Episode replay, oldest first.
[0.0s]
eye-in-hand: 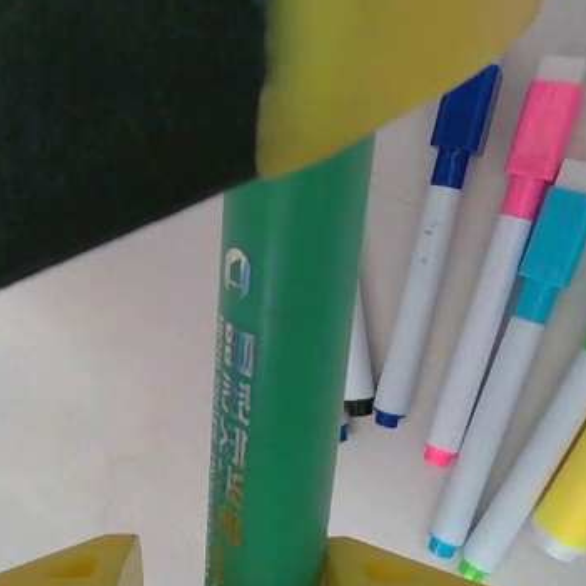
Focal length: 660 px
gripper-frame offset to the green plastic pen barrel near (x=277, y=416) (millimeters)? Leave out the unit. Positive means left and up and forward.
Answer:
(-5, 31, -7)
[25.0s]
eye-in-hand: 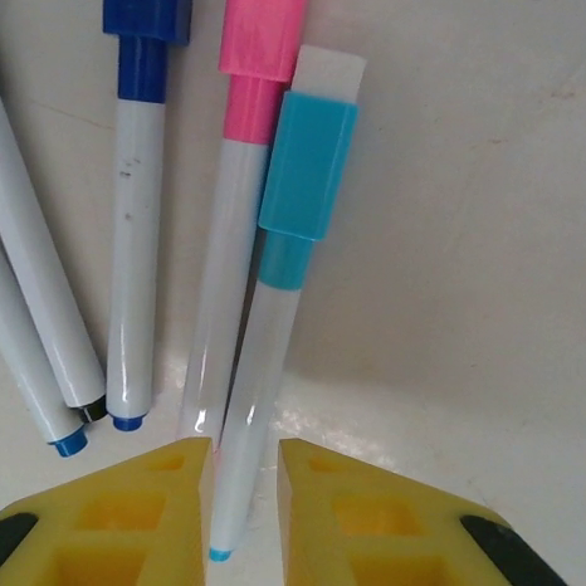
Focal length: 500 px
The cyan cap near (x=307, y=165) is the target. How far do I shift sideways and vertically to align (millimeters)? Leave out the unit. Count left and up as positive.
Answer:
(-10, 52)
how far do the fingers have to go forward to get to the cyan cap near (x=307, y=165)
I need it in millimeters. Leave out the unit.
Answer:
16
